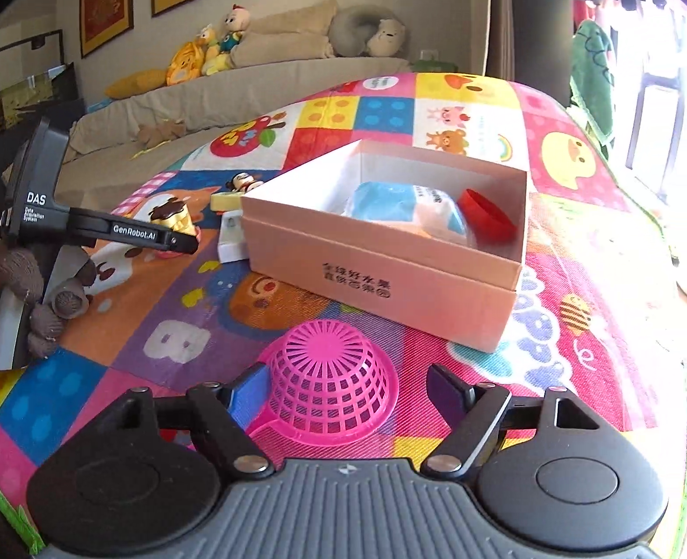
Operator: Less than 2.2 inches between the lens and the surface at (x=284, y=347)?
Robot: no
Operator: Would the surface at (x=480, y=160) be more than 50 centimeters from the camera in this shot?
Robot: no
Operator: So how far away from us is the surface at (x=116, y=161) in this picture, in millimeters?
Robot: 1131 millimeters
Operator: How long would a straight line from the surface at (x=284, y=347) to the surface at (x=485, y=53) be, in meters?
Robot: 0.90 meters
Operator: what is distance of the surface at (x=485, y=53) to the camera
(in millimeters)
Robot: 646 millimeters
